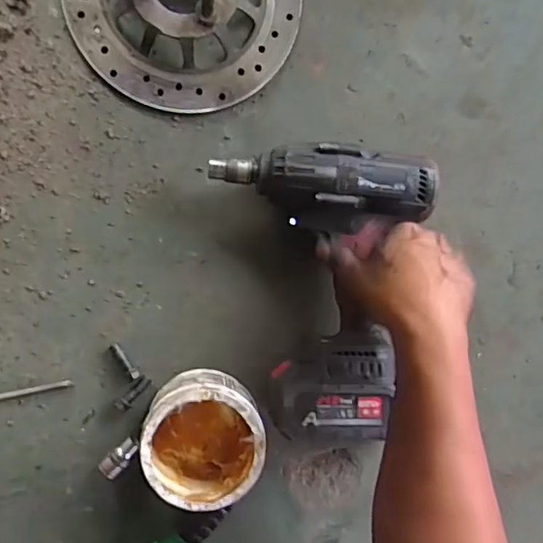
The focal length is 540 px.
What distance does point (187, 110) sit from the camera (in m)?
0.512

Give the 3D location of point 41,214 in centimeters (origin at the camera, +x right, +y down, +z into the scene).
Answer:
(-21.0, -5.2, 49.7)

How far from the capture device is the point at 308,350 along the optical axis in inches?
18.79

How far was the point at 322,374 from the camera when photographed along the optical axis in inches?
18.01

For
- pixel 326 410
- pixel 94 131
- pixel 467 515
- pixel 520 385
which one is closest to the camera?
pixel 467 515

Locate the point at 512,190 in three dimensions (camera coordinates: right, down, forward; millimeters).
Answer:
(247, -83, 552)

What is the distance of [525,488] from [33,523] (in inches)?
20.05

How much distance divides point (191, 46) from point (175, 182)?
4.82 inches

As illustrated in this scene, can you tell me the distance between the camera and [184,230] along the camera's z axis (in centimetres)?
51.4

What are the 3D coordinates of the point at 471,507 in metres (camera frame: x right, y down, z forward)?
(0.132, 0.156, 0.347)

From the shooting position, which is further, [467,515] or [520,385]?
[520,385]

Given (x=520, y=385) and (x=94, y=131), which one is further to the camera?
(x=520, y=385)

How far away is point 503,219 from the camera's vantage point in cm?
54.6

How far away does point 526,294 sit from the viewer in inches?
21.79

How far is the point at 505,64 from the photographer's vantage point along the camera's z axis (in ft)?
1.808

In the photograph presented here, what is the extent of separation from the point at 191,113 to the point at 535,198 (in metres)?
0.356

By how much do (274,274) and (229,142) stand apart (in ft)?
0.435

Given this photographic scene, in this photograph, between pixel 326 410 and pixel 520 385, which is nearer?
pixel 326 410

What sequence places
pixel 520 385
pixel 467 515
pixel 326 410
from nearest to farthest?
pixel 467 515 → pixel 326 410 → pixel 520 385

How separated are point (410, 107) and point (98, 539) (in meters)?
0.521

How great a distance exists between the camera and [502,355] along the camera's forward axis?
1.824ft

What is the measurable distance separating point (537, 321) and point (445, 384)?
0.258 metres

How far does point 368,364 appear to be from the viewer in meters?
0.461
